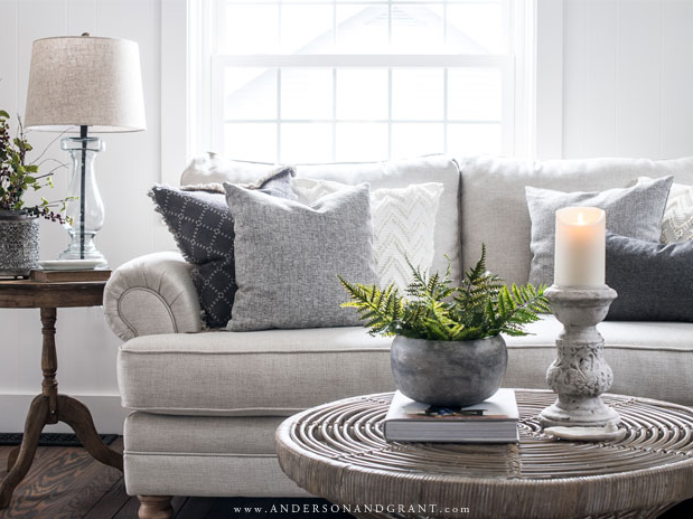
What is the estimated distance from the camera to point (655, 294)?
7.25ft

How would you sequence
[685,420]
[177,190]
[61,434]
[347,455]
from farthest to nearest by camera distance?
[61,434] > [177,190] > [685,420] > [347,455]

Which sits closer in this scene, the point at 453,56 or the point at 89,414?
the point at 89,414

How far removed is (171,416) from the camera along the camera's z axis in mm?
1988

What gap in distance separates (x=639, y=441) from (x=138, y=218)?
2388mm

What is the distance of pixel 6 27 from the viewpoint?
3128 millimetres

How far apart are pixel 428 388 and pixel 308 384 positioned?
77 cm

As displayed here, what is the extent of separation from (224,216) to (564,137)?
5.10 ft

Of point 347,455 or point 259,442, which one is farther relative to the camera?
point 259,442

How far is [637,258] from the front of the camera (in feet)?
7.31

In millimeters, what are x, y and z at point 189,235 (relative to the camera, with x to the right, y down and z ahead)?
(-450, -69, 2280)

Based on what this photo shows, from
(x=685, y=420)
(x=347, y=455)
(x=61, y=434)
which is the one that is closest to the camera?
(x=347, y=455)

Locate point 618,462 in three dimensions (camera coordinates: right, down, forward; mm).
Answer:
(360, 269, 1048)

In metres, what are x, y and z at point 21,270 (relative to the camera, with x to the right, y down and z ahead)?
(-1.03, 0.03, 2.53)

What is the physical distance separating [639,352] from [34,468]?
1.96 meters

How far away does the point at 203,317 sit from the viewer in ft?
7.35

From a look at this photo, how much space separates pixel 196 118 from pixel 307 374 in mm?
1654

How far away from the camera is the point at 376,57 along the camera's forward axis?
3284 millimetres

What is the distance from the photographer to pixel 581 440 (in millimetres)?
1158

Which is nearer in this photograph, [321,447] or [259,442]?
[321,447]

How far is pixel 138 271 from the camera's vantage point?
2.13 m

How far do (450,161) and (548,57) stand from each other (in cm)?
72

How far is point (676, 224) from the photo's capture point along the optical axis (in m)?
2.47
